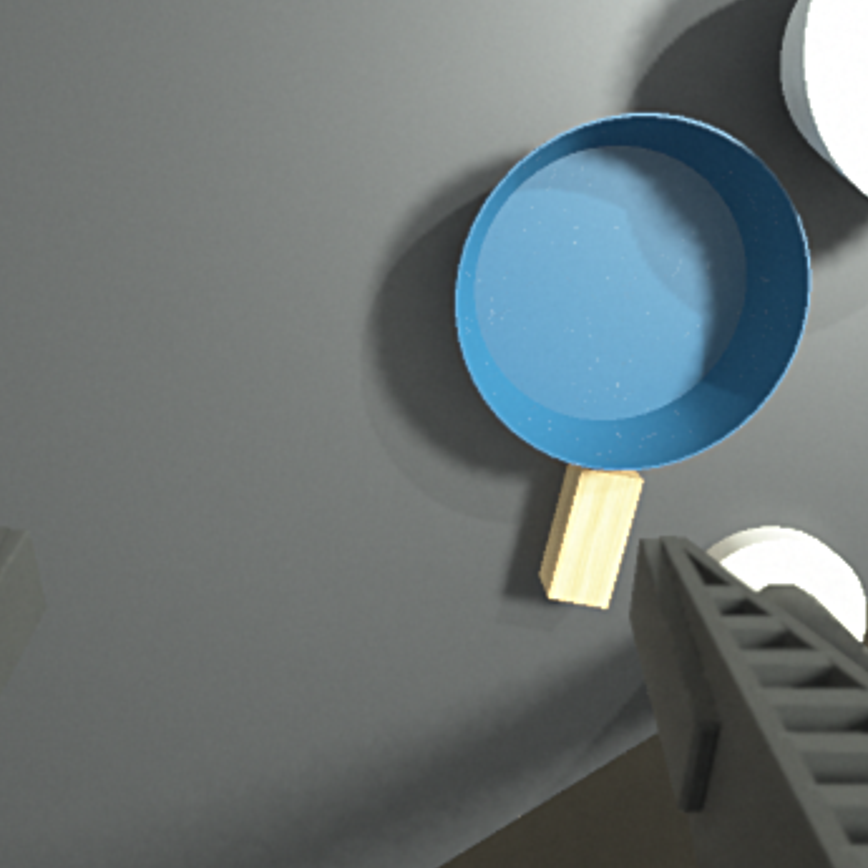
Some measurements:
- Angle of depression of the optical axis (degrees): 74
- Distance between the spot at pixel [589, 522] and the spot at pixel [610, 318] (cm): 9.4
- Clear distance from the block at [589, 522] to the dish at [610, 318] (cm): 0.9
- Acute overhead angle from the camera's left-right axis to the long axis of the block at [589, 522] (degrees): 78
